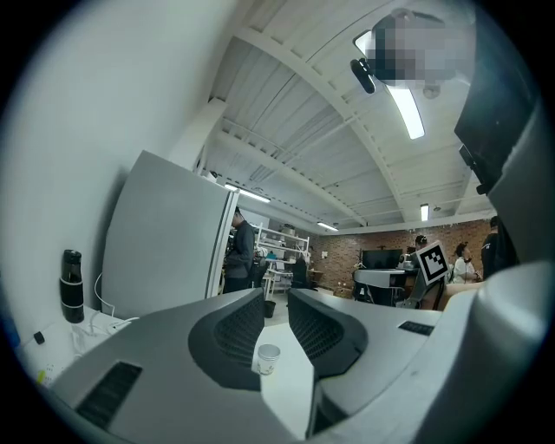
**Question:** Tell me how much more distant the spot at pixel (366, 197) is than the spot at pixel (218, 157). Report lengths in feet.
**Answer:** About 1.6 feet.

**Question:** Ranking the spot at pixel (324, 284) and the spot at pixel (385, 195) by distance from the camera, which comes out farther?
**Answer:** The spot at pixel (324, 284).

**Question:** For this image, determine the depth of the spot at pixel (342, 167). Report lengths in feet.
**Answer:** About 7.6 feet.

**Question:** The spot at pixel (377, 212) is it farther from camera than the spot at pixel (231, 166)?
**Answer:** Yes.

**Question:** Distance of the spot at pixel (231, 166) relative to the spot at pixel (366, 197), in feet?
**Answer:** About 11.5 feet.

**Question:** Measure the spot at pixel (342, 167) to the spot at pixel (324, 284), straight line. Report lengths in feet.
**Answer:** About 15.2 feet.

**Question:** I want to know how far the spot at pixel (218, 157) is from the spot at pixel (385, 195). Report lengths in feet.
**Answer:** About 13.6 feet.

